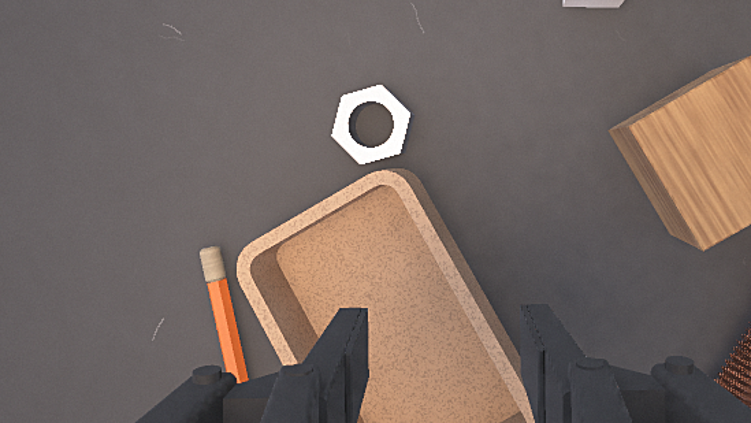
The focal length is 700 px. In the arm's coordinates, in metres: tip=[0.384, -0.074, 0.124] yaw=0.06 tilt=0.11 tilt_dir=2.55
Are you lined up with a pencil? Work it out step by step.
Pencil: pixel (223, 312)
Spot straight below the gripper: (461, 284)
Offset right in the image ~ -0.090 m
Offset up in the image ~ -0.015 m
Image right, in the arm's axes = (cos(yaw), sin(yaw)) = (cos(0.06), sin(0.06)) = (0.998, 0.060)
Image up, in the arm's axes = (-sin(yaw), cos(yaw)) = (-0.060, 0.998)
Move = offset right * image right + offset up * image up = -0.090 * (0.998, 0.060) + (-0.015) * (-0.060, 0.998) = (-0.089, -0.020) m
Target = tip + move = (0.384, -0.074) + (-0.089, -0.020) = (0.295, -0.094) m
Distance to move = sqrt((-0.089)**2 + (-0.020)**2) = 0.091 m
Lined up (within 0.02 m)? 0.091 >= 0.02, so no
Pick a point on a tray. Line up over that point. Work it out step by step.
Tray: pixel (406, 312)
Spot straight below the gripper: (461, 284)
Offset right in the image ~ -0.022 m
Offset up in the image ~ -0.016 m
Image right, in the arm's axes = (cos(yaw), sin(yaw)) = (cos(0.06), sin(0.06)) = (0.998, 0.060)
Image up, in the arm's axes = (-sin(yaw), cos(yaw)) = (-0.060, 0.998)
Move = offset right * image right + offset up * image up = -0.022 * (0.998, 0.060) + (-0.016) * (-0.060, 0.998) = (-0.021, -0.017) m
Target = tip + move = (0.384, -0.074) + (-0.021, -0.017) = (0.363, -0.091) m
Distance to move = sqrt((-0.021)**2 + (-0.017)**2) = 0.027 m
Lined up before moving (within 0.02 m)? 0.027 >= 0.02, so no
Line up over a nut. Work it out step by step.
Nut: pixel (350, 117)
Spot straight below the gripper: (461, 284)
Offset right in the image ~ -0.041 m
Offset up in the image ~ 0.057 m
Image right, in the arm's axes = (cos(yaw), sin(yaw)) = (cos(0.06), sin(0.06)) = (0.998, 0.060)
Image up, in the arm's axes = (-sin(yaw), cos(yaw)) = (-0.060, 0.998)
Move = offset right * image right + offset up * image up = -0.041 * (0.998, 0.060) + 0.057 * (-0.060, 0.998) = (-0.044, 0.054) m
Target = tip + move = (0.384, -0.074) + (-0.044, 0.054) = (0.340, -0.020) m
Distance to move = sqrt((-0.044)**2 + 0.054**2) = 0.070 m
Lined up before moving (within 0.02 m)? 0.070 >= 0.02, so no
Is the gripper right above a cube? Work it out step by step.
Cube: pixel (718, 154)
Spot straight below the gripper: (461, 284)
Offset right in the image ~ 0.080 m
Offset up in the image ~ 0.041 m
Image right, in the arm's axes = (cos(yaw), sin(yaw)) = (cos(0.06), sin(0.06)) = (0.998, 0.060)
Image up, in the arm's axes = (-sin(yaw), cos(yaw)) = (-0.060, 0.998)
Move = offset right * image right + offset up * image up = 0.080 * (0.998, 0.060) + 0.041 * (-0.060, 0.998) = (0.077, 0.046) m
Target = tip + move = (0.384, -0.074) + (0.077, 0.046) = (0.461, -0.028) m
Distance to move = sqrt(0.077**2 + 0.046**2) = 0.090 m
Lined up (within 0.02 m)? 0.090 >= 0.02, so no
